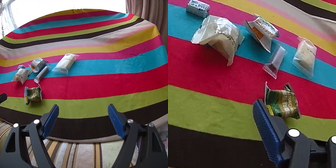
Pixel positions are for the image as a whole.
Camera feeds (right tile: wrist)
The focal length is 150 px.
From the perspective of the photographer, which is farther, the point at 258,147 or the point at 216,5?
the point at 216,5

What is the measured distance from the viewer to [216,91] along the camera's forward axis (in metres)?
0.177

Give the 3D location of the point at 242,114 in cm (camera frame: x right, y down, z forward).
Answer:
(-1.1, 3.7, 18.1)

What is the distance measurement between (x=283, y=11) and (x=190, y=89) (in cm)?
29.7

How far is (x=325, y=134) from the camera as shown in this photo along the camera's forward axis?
24.4 centimetres

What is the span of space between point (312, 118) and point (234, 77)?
14.9 centimetres

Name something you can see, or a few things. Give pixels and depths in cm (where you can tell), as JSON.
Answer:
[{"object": "slim clear-wrapped bar", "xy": [275, 60]}, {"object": "green crinkled snack packet", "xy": [283, 102], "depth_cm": 19.8}, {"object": "orange-and-white packet", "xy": [261, 31], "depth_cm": 22.1}, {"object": "small blue-white wrapped sweet", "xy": [198, 7], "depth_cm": 19.6}, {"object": "white wrapped pastry", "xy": [220, 37], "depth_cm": 17.5}]

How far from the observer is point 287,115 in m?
0.192

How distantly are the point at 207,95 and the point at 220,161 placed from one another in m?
0.076

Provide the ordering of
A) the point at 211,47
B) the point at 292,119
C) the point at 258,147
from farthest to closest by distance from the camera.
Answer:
1. the point at 292,119
2. the point at 211,47
3. the point at 258,147

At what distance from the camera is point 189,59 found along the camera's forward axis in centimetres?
17.5

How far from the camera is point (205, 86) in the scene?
0.563ft

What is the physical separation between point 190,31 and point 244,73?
0.095 meters

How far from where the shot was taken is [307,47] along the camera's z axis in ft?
0.918

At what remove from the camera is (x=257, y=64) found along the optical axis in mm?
225

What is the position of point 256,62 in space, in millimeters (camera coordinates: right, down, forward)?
(7, -32, 226)

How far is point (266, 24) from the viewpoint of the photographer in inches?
9.12

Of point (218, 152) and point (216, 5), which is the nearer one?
point (218, 152)
